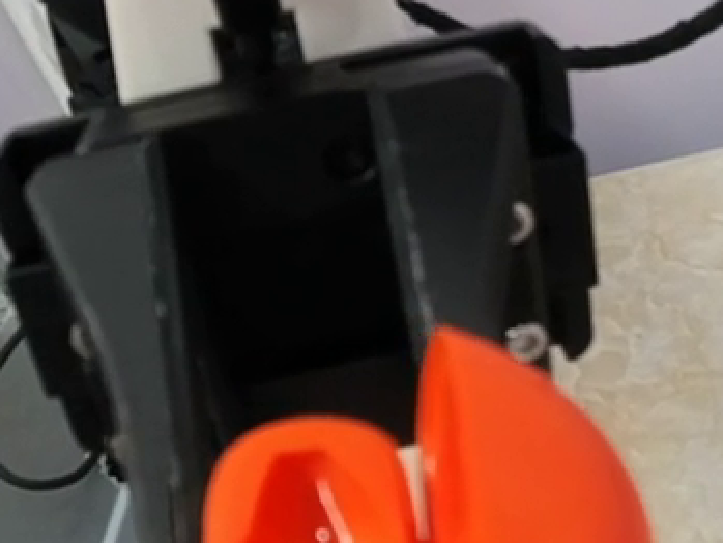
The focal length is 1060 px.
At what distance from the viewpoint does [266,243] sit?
0.169 metres

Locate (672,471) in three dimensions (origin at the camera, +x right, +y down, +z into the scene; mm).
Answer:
(140, 90, 465)

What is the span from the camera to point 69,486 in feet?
1.923

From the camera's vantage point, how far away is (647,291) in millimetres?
570

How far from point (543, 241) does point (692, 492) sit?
30.5 centimetres

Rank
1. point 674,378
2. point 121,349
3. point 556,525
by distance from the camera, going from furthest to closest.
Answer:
1. point 674,378
2. point 121,349
3. point 556,525

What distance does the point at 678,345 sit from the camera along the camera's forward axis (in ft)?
1.733

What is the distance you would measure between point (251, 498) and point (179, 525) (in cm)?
1.9

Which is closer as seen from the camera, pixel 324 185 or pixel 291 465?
pixel 291 465

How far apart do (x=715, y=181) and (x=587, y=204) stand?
47.9 cm

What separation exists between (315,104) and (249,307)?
37 millimetres

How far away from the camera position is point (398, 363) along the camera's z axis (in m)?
0.181

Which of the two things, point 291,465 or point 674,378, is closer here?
point 291,465

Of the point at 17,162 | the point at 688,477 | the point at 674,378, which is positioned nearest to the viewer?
the point at 17,162

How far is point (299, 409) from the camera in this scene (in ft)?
0.586

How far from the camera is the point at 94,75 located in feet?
0.998

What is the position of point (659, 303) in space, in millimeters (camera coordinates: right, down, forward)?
(160, 17, 560)

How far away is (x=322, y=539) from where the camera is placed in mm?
95

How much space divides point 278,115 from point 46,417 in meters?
0.539

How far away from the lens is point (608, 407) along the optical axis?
51.1 centimetres

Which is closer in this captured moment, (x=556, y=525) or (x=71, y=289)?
(x=556, y=525)

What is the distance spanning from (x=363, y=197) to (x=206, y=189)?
0.025 metres

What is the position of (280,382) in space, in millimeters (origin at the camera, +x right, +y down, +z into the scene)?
(-14, 19, 180)
